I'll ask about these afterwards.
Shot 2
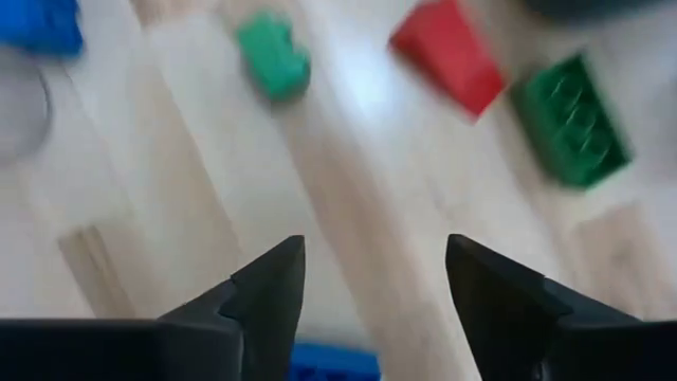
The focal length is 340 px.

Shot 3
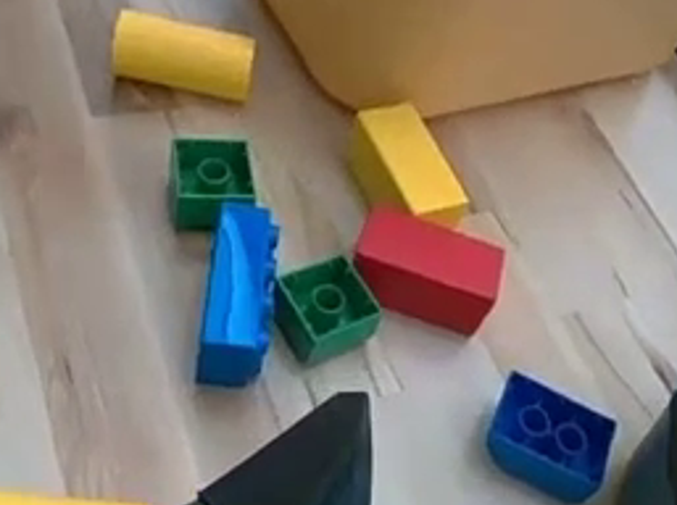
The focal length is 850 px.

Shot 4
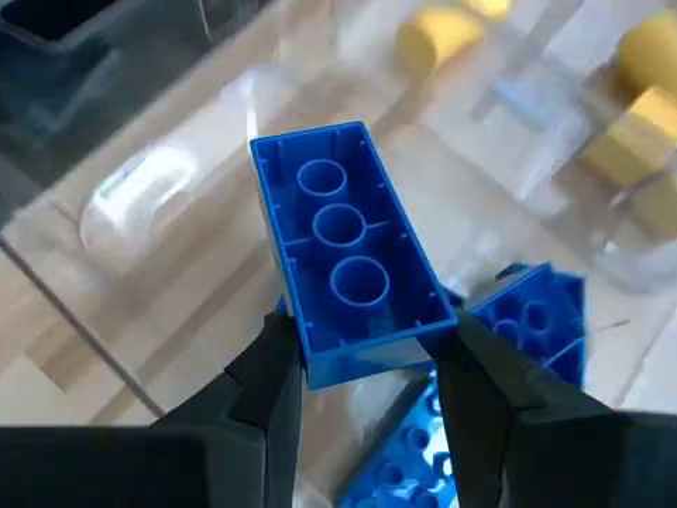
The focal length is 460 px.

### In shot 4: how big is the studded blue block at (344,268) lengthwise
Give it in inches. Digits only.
2.4

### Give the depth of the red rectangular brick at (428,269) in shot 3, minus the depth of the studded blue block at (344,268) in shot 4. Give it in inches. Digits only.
9.6

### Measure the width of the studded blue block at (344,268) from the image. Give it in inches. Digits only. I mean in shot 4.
1.2

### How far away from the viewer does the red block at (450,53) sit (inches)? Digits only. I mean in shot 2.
6.5

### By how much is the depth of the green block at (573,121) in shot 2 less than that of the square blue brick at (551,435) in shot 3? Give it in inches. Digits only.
6.4

